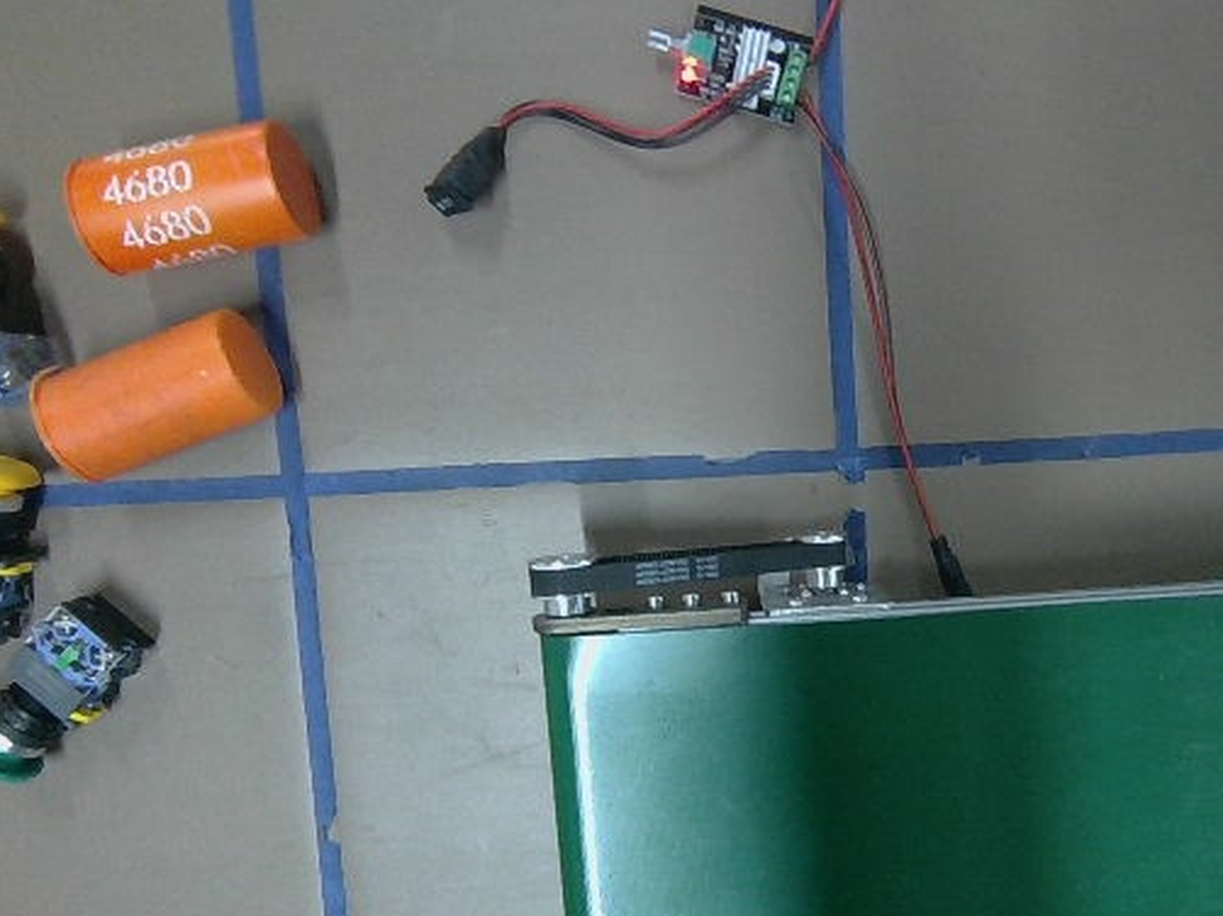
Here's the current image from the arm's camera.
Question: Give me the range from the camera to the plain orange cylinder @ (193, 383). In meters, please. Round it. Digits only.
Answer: 0.44

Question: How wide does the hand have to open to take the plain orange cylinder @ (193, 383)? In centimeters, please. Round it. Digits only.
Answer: 4

